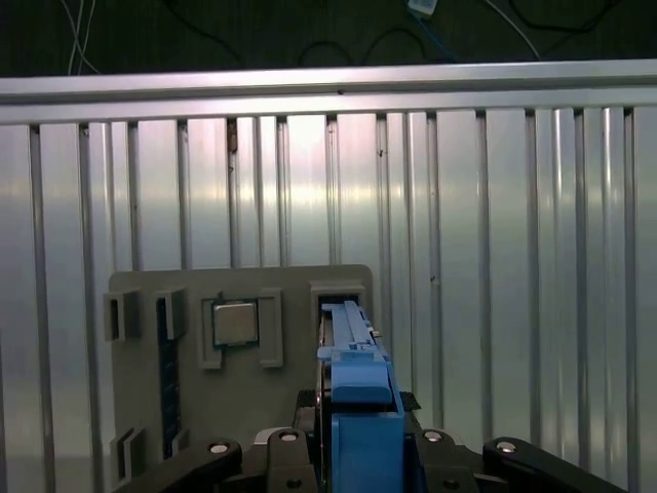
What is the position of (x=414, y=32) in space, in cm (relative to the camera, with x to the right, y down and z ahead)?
(24.8, -62.5, 114.6)

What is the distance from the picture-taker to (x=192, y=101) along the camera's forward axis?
0.324 m

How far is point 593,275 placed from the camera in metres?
0.327

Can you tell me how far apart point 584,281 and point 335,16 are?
1084mm

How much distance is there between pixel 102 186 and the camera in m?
0.326

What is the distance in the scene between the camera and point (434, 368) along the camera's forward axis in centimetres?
32.9

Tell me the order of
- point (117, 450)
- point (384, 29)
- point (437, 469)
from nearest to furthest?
point (437, 469), point (117, 450), point (384, 29)

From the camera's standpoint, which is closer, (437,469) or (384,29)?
(437,469)

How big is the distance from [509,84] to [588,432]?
29.0 centimetres

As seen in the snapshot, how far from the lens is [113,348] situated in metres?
0.321

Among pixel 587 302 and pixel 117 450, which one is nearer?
pixel 117 450

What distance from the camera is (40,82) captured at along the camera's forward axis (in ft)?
1.056

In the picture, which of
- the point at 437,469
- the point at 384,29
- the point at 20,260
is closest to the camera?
the point at 437,469

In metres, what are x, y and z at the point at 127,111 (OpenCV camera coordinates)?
(-0.160, -0.113, 0.323)

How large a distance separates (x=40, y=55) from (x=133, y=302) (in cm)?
123.8

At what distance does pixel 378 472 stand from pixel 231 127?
0.283 m

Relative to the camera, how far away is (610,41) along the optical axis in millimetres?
1159

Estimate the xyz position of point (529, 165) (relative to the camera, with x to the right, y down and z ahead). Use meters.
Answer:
(0.163, -0.070, 0.327)

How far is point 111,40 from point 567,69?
124.6 cm

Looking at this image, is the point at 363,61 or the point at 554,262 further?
the point at 363,61

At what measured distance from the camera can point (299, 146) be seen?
1.066 feet

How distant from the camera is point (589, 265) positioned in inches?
12.89

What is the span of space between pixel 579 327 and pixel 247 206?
286mm
